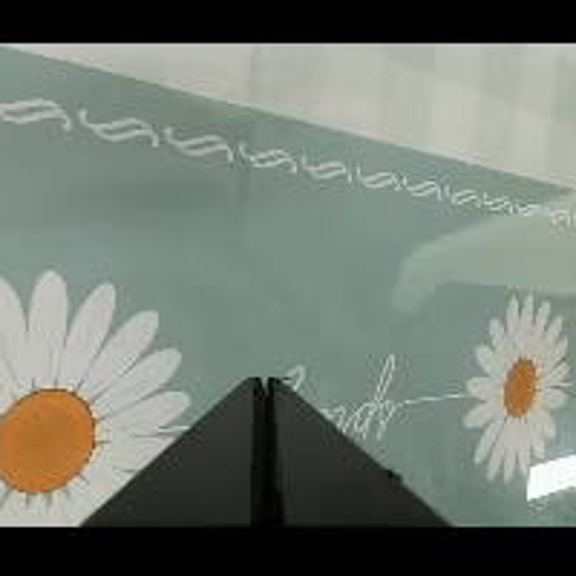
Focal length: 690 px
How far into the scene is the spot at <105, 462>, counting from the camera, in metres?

0.259 metres

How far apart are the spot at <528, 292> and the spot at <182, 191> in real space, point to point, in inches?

10.4 inches

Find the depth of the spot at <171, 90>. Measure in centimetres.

26.4 centimetres

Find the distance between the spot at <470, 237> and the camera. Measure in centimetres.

39.8 centimetres

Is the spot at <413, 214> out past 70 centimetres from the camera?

No

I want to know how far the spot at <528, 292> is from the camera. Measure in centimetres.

44.5 centimetres

